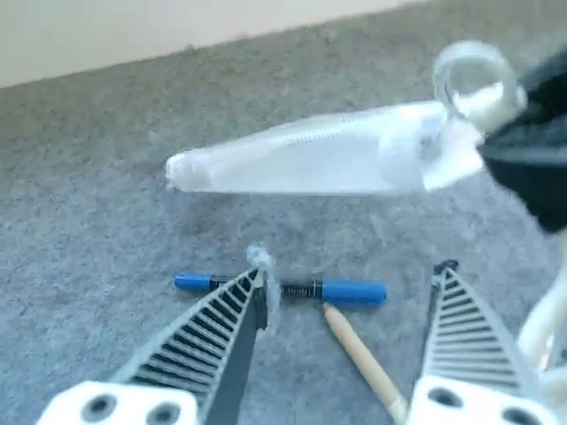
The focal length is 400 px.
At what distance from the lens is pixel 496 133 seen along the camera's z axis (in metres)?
0.125

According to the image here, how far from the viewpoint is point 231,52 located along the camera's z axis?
1.498ft

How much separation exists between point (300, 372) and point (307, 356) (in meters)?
0.010

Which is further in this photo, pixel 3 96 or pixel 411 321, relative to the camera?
pixel 3 96

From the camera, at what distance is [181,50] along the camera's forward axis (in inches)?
18.47

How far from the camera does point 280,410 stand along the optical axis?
0.748 feet

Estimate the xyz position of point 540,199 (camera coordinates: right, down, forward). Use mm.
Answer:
(72, -4, 113)

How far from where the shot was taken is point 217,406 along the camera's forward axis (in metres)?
0.081

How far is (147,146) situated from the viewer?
0.368 meters

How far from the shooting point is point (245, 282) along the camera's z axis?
4.78 inches

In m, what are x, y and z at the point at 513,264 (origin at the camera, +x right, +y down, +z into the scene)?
(0.155, 0.035, 0.271)

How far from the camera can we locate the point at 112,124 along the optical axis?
0.393m

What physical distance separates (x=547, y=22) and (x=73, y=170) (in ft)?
1.688

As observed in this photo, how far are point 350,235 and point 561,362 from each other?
0.478ft

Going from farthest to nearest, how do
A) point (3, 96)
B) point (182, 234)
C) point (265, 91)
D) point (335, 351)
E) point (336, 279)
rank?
point (3, 96) → point (265, 91) → point (182, 234) → point (336, 279) → point (335, 351)

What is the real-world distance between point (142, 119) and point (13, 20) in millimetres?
191

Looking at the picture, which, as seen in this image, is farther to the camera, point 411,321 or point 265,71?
point 265,71

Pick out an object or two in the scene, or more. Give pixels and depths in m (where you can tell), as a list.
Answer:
- pouch [319, 159]
- wooden pencil [362, 359]: 0.235 m
- pen [283, 288]: 0.271 m
